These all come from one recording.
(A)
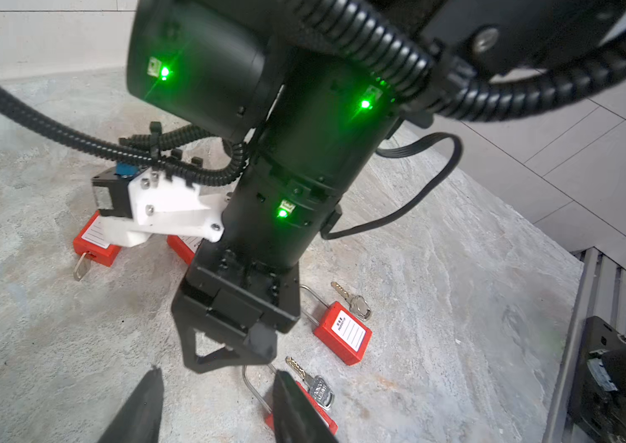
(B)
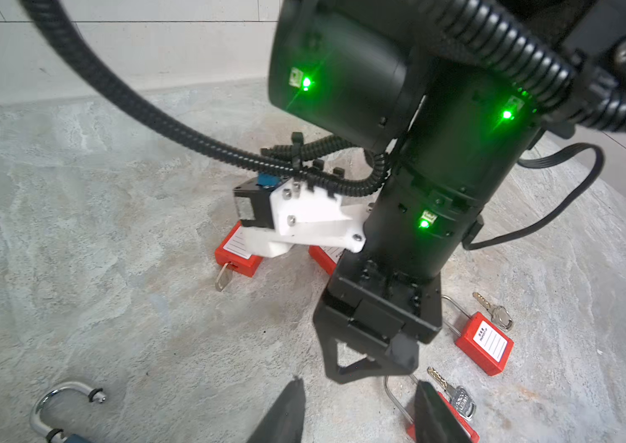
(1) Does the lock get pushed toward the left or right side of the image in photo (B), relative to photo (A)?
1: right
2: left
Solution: 1: right
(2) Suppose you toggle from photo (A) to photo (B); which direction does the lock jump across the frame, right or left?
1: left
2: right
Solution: 2: right
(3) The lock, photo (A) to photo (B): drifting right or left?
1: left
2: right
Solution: 2: right
